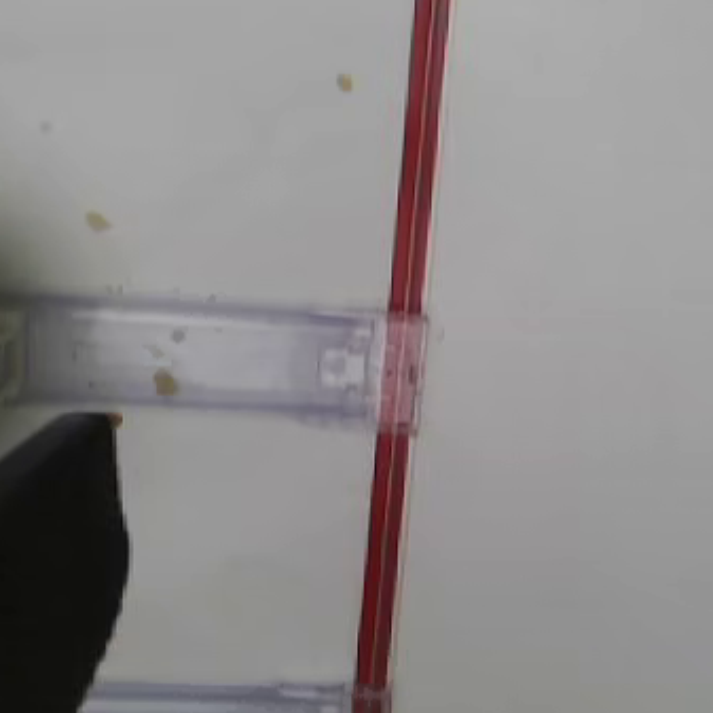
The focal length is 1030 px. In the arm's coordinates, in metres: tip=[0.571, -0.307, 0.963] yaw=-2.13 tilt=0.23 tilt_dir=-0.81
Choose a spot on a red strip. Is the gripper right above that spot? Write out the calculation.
Red strip: at (424, 189)
Going straight down, the gripper lands at: (406, 218)
Offset right in the image ≈ 0.005 m
Offset up in the image ≈ 0.009 m
Image right, in the arm's axes = (cos(yaw), sin(yaw)) = (cos(-2.13), sin(-2.13)) = (-0.531, -0.848)
Image up, in the arm's axes = (-sin(yaw), cos(yaw)) = (0.848, -0.531)
Move = offset right · image right + offset up · image up = 0.005 · (-0.531, -0.848) + 0.009 · (0.848, -0.531) = (0.005, -0.009) m
New position = tip + move = (0.571, -0.307) + (0.005, -0.009) = (0.576, -0.316) m
Length of the move = √(0.005² + (-0.009)²) = 0.010 m
Lined up (within 0.02 m)? 0.010 < 0.02, so yes
